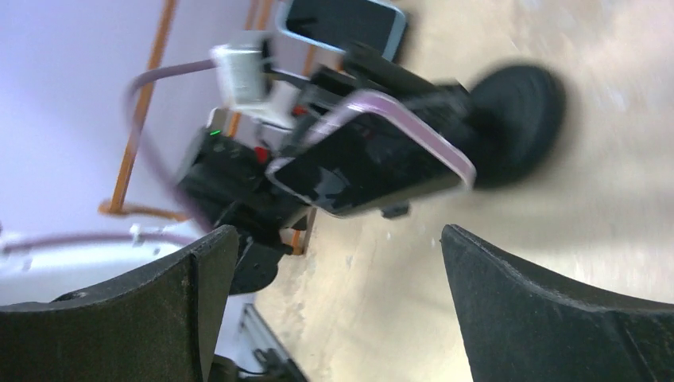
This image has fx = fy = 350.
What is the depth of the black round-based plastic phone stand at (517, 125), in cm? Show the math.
Real size ≈ 9.0 cm
Opposite edges: (509, 66), (525, 175)
Size in pixels = sqrt((525 - 509)^2 + (175 - 66)^2) = 110 px
Distance = focal length * real size / size in pixels = 350 * 9.0 / 110 = 28.6 cm
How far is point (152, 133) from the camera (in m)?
0.647
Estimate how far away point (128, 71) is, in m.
0.627
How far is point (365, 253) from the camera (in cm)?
44.6
